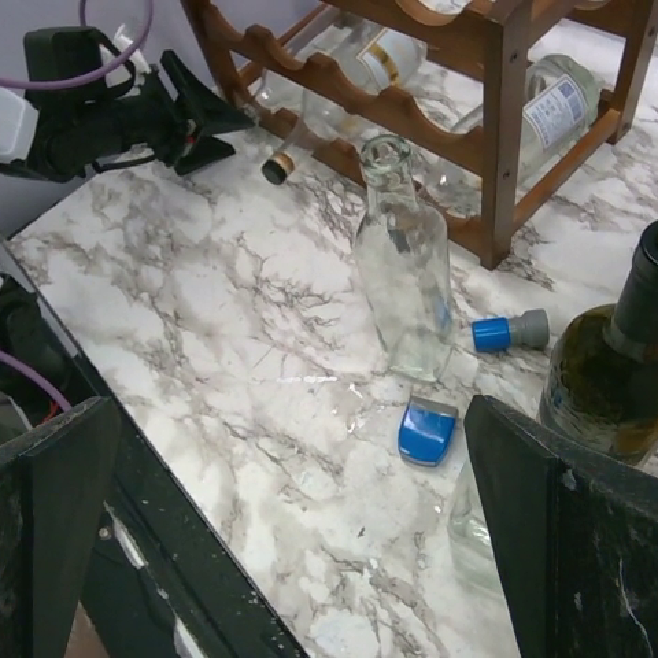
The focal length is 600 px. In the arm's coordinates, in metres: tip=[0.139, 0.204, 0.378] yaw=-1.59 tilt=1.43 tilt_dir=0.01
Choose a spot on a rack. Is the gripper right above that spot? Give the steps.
Rack: pixel (498, 82)
Going straight down, the gripper lands at: (412, 602)
Offset right in the image ≈ 0.102 m
Offset up in the image ≈ 0.290 m
Image right, in the arm's axes = (cos(yaw), sin(yaw)) = (cos(-1.59), sin(-1.59)) = (-0.019, -1.000)
Image up, in the arm's axes = (-sin(yaw), cos(yaw)) = (1.000, -0.019)
Move = offset right * image right + offset up * image up = 0.102 * (-0.019, -1.000) + 0.290 * (1.000, -0.019) = (0.288, -0.108) m
New position = tip + move = (0.139, 0.204) + (0.288, -0.108) = (0.427, 0.096) m
Length of the move = sqrt(0.288^2 + (-0.108)^2) = 0.308 m
Lined up (within 0.02 m)? 0.308 >= 0.02, so no
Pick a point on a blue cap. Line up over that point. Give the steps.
Blue cap: pixel (502, 333)
Going straight down, the gripper lands at: (412, 602)
Offset right in the image ≈ 0.100 m
Offset up in the image ≈ 0.210 m
Image right, in the arm's axes = (cos(yaw), sin(yaw)) = (cos(-1.59), sin(-1.59)) = (-0.019, -1.000)
Image up, in the arm's axes = (-sin(yaw), cos(yaw)) = (1.000, -0.019)
Move = offset right * image right + offset up * image up = 0.100 * (-0.019, -1.000) + 0.210 * (1.000, -0.019) = (0.208, -0.104) m
New position = tip + move = (0.139, 0.204) + (0.208, -0.104) = (0.347, 0.100) m
Length of the move = sqrt(0.208^2 + (-0.104)^2) = 0.233 m
Lined up before moving (within 0.02 m)? 0.233 >= 0.02, so no
